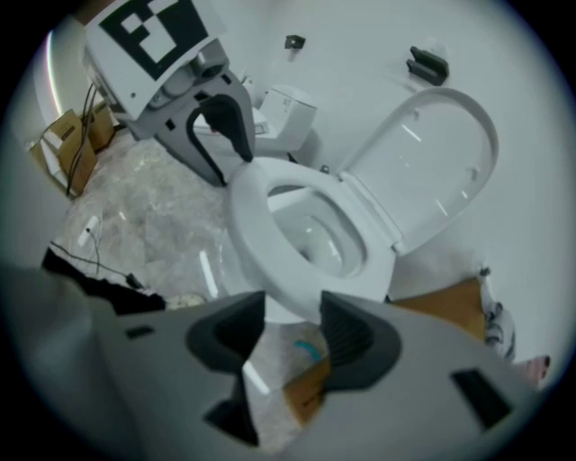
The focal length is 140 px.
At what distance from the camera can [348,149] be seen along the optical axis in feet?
2.38

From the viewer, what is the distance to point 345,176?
0.50 m

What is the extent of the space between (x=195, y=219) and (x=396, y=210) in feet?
3.31

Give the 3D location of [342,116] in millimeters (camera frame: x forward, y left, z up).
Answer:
(662, -309, 674)

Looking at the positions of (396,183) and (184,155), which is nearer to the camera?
(184,155)

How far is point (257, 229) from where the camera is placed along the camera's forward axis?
4.97 inches

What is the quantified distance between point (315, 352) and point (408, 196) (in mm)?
802

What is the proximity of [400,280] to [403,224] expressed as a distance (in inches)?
18.67

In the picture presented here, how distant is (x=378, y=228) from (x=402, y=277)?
48.5 cm

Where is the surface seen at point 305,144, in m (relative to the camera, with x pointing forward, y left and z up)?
(0.973, -0.109, 0.654)

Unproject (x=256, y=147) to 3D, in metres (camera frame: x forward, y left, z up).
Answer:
(0.716, 0.211, 0.470)

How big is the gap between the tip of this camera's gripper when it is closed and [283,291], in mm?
1

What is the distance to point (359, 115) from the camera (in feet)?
1.91

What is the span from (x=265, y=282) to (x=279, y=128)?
85.1 cm

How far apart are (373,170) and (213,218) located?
0.86m

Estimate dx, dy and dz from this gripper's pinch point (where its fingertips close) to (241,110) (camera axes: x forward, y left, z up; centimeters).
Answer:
(1.3, 5.0, 18.5)

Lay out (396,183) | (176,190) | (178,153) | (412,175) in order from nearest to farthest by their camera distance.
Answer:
(178,153)
(412,175)
(396,183)
(176,190)

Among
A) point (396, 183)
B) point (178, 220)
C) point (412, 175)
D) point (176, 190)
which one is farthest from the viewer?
point (176, 190)

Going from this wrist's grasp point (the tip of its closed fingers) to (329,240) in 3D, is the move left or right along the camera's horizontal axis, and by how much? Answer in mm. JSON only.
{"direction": "right", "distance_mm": 163}

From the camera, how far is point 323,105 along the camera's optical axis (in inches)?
28.47

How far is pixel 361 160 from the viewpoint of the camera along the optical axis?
45.6 centimetres

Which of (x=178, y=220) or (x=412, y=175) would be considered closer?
(x=412, y=175)

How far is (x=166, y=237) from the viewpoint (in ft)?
2.03

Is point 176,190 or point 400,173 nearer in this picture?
point 400,173

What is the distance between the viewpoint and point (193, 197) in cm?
78.6

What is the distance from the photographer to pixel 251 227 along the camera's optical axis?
12.5cm

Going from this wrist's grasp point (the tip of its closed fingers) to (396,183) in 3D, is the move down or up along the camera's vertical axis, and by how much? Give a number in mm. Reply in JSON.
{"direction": "up", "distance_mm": 204}
